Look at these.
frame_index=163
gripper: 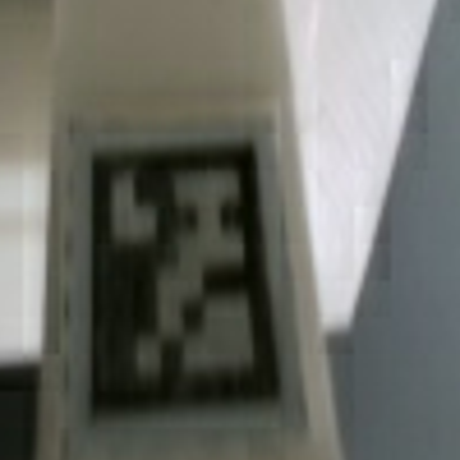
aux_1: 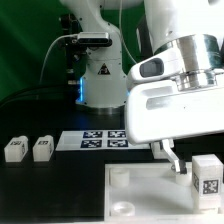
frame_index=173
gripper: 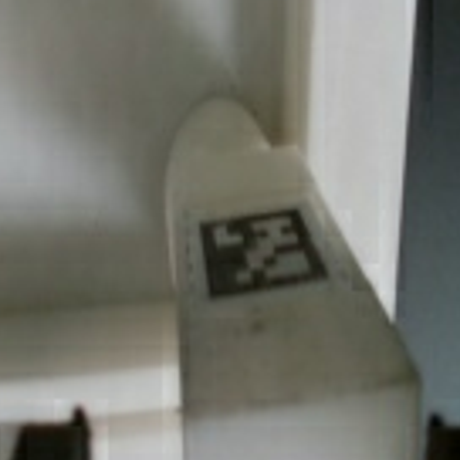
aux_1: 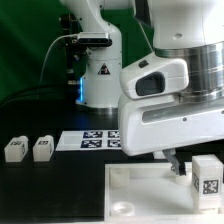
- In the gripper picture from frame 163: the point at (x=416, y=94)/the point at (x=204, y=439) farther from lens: The point at (x=416, y=94)
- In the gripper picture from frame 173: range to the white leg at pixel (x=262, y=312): 8.1 centimetres
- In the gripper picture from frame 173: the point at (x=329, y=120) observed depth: 13.4 centimetres
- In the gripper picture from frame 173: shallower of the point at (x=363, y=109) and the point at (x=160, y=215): The point at (x=363, y=109)
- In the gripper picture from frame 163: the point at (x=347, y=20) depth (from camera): 12.0 centimetres
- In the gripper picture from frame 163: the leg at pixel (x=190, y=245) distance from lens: 8.1 centimetres
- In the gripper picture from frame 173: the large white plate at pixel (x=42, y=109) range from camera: 14.7 centimetres
